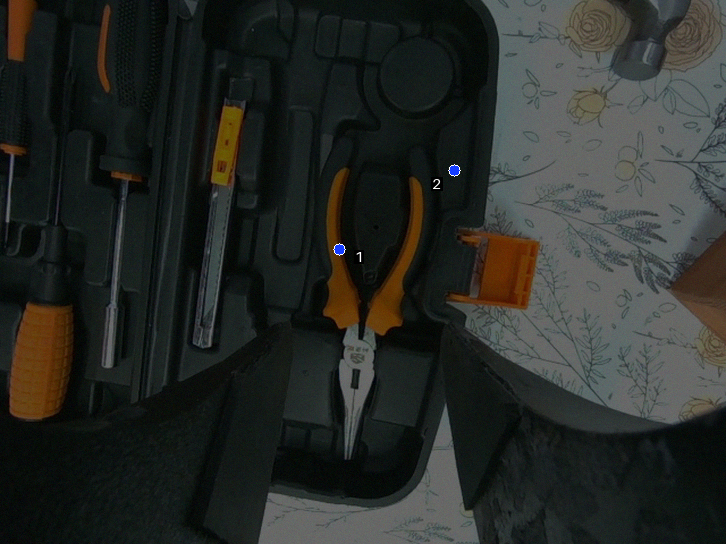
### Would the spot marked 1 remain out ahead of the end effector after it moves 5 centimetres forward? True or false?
true

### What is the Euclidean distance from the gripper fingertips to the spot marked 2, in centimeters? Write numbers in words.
ten centimetres

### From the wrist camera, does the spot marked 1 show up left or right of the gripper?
left

